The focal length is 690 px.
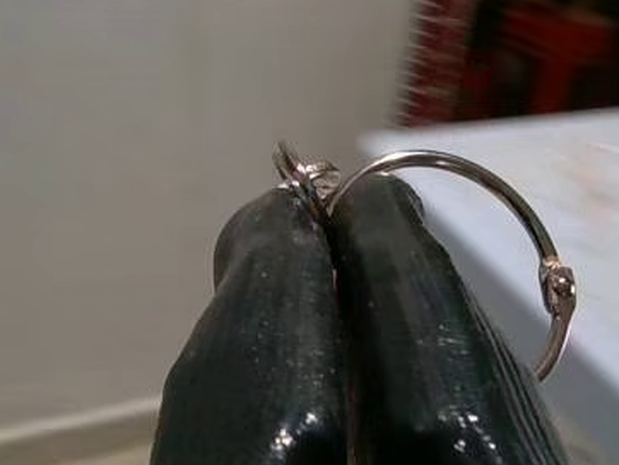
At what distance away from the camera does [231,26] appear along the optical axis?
832 mm

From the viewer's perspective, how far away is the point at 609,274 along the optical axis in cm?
37.2

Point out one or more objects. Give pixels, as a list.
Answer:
- silver key ring (498, 206)

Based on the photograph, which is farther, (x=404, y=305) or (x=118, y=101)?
(x=118, y=101)

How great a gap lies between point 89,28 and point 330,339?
0.800 meters

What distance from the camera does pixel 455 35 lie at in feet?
3.061

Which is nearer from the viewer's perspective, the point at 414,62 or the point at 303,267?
the point at 303,267

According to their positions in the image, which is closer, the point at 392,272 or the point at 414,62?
the point at 392,272

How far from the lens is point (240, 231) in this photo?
87mm

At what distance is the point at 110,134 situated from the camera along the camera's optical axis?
2.755 feet

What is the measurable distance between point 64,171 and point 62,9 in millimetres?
197

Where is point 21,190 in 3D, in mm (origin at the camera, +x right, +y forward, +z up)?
(-354, 831, 51)

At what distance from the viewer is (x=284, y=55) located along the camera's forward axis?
34.45 inches

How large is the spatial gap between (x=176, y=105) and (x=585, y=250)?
1.925 ft

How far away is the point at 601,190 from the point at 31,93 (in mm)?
627

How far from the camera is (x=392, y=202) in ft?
0.287

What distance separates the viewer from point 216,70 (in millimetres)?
851

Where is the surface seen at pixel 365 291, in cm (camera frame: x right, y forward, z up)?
(0.5, 7.2, -0.6)
